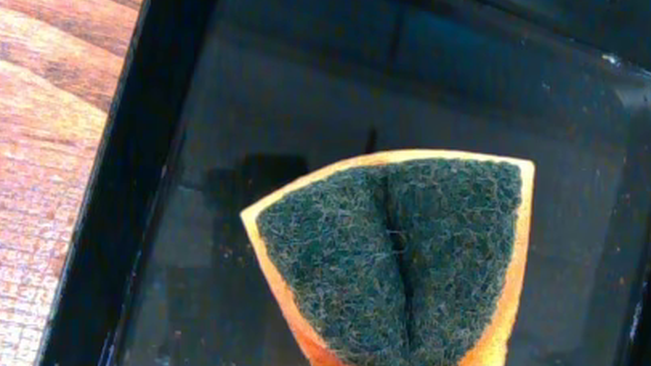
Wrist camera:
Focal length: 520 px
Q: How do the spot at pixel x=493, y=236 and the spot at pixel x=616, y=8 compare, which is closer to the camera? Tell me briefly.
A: That would be the spot at pixel x=493, y=236.
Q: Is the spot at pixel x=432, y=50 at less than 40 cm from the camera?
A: Yep.
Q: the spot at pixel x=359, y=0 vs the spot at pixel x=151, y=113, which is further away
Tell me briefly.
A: The spot at pixel x=359, y=0, I'd say.
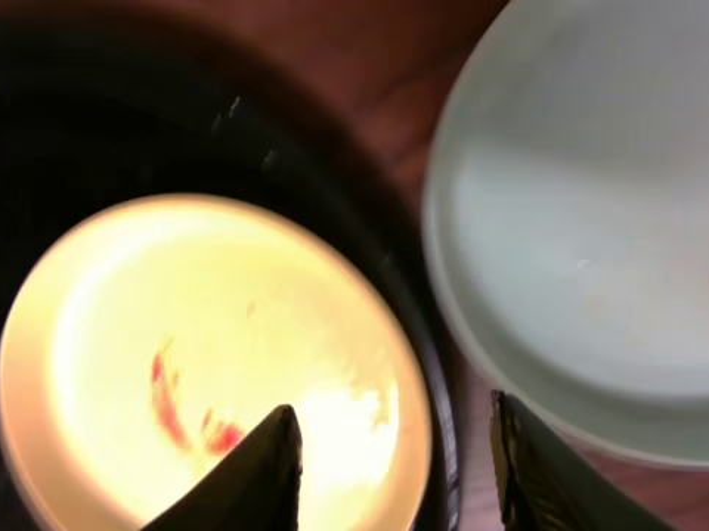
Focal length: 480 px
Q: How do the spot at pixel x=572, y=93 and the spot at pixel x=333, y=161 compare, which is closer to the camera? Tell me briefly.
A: That would be the spot at pixel x=572, y=93.
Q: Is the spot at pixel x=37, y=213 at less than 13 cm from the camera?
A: Nope.
